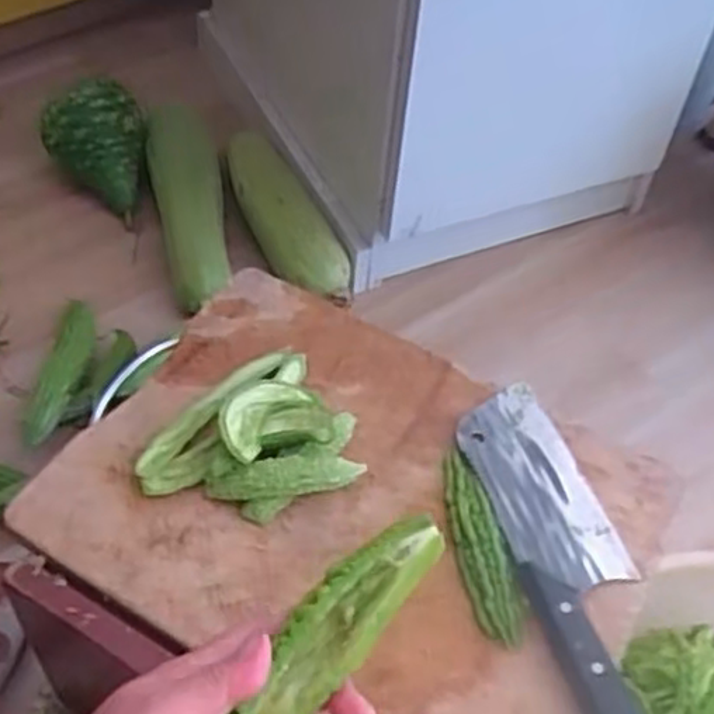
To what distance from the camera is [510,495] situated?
0.66 meters

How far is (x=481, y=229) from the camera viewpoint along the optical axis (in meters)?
1.06

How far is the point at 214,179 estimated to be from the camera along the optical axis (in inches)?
43.64

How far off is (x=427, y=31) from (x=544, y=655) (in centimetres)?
57.3

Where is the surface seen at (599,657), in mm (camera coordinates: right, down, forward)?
(147, 182, 573)

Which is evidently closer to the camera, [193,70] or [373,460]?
[373,460]

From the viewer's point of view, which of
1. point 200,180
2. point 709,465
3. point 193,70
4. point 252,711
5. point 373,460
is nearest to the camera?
point 252,711

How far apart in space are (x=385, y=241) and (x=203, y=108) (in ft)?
1.23

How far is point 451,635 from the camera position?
23.41 inches

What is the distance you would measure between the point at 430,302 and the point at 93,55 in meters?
0.58

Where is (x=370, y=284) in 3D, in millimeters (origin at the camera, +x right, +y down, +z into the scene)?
(15, -84, 1072)

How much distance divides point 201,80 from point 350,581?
38.51 inches

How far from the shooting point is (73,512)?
62.5 centimetres

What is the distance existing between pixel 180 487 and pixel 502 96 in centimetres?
54.4

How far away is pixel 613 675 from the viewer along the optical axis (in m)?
0.57

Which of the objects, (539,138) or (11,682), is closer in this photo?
(11,682)

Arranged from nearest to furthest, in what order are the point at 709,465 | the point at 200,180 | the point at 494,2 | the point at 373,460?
the point at 373,460
the point at 494,2
the point at 709,465
the point at 200,180

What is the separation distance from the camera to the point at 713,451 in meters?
0.98

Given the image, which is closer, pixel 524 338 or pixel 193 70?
pixel 524 338

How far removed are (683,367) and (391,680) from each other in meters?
0.61

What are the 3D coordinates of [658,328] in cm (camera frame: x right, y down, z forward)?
(34.6, -3.3, 107.1)

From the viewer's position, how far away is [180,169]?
1099 millimetres

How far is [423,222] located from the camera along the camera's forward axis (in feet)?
3.33
